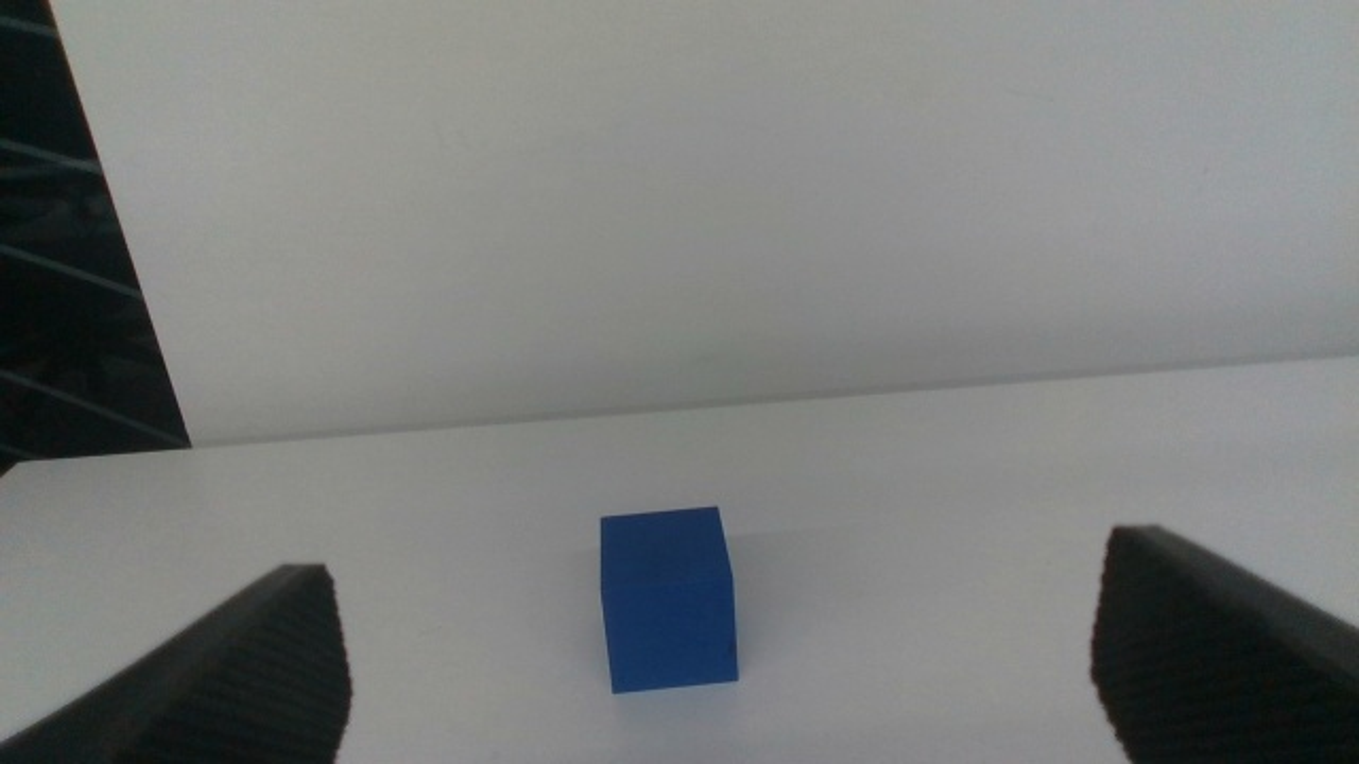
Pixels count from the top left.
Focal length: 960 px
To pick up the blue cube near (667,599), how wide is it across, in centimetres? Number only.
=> 4.7
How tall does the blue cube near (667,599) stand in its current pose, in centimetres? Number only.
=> 5.4
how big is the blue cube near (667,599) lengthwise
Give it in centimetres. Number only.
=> 6.6
